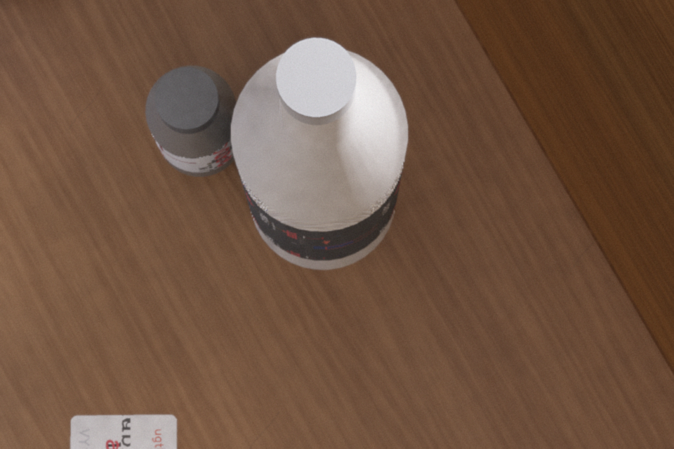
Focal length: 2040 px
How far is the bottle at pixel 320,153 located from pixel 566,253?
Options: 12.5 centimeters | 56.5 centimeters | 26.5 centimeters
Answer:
26.5 centimeters
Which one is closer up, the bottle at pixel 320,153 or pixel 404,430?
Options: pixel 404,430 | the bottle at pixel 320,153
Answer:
the bottle at pixel 320,153
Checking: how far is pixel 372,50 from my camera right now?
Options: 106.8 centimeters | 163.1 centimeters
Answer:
106.8 centimeters
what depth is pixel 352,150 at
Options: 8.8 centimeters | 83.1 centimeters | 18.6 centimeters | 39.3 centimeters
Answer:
83.1 centimeters
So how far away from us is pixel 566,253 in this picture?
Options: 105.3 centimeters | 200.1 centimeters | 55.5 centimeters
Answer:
105.3 centimeters
